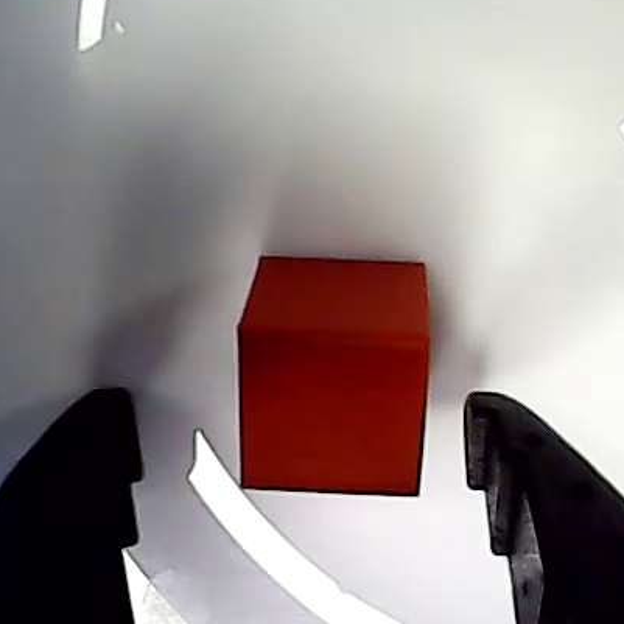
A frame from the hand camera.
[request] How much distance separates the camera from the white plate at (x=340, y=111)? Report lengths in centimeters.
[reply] Estimated at 9.7 cm.
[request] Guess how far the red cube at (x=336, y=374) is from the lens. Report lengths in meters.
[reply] It's roughly 0.089 m from the lens.
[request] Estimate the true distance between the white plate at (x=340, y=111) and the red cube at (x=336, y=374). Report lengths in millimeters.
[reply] It's about 30 mm.
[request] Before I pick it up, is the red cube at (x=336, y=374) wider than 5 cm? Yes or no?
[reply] No
